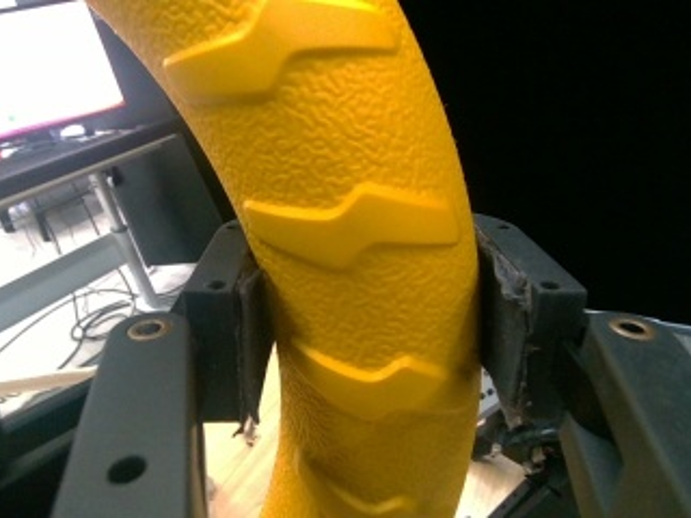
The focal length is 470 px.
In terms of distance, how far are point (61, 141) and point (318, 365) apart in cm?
179.5

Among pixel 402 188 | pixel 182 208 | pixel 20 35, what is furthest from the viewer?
pixel 182 208

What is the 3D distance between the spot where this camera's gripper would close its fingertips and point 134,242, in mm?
1965

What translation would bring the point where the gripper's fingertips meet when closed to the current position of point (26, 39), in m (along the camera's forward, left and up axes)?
(1.320, 0.996, 0.680)

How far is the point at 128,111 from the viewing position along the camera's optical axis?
1642 mm

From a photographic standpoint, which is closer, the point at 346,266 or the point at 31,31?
the point at 346,266

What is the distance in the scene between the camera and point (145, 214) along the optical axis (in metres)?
1.874

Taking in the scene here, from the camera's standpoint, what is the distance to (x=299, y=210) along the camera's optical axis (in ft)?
0.250

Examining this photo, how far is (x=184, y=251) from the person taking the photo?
6.279ft

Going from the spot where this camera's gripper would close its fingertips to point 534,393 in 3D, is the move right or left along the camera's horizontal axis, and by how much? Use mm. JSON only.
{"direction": "right", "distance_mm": 31}

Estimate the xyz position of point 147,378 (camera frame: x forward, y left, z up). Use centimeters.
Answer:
(6.3, 2.7, -1.6)

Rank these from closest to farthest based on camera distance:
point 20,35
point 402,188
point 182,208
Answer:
1. point 402,188
2. point 20,35
3. point 182,208

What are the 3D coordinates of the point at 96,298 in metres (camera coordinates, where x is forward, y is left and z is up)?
(2.211, 1.195, -0.191)

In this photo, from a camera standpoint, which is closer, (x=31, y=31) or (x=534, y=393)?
(x=534, y=393)

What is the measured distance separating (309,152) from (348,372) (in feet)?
0.128

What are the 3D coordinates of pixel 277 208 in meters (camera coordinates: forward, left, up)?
(0.077, 0.011, 0.008)

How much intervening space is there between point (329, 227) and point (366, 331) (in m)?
0.020

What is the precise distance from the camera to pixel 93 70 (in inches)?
61.56

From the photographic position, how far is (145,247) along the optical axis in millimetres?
1971

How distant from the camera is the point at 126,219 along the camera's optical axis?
6.296 ft

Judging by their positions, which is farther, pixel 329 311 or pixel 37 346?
pixel 37 346

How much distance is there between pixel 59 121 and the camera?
60.82 inches

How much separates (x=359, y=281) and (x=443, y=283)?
1.5 centimetres

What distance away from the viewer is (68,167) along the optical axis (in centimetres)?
111.6

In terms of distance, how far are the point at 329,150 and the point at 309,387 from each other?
0.145 feet

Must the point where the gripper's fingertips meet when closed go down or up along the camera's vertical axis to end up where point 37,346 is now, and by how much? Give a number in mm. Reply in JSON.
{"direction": "down", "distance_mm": 374}

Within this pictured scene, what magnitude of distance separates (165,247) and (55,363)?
622mm
